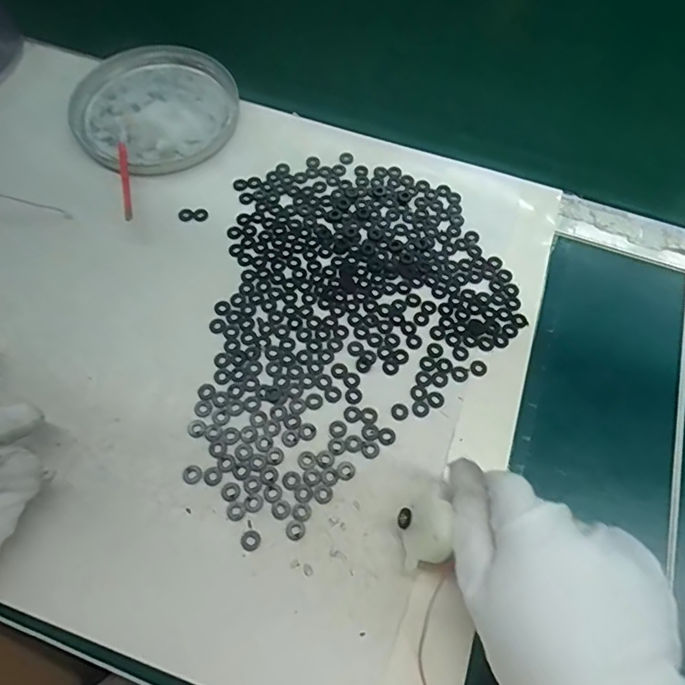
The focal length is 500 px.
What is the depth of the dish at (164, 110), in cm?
40.0
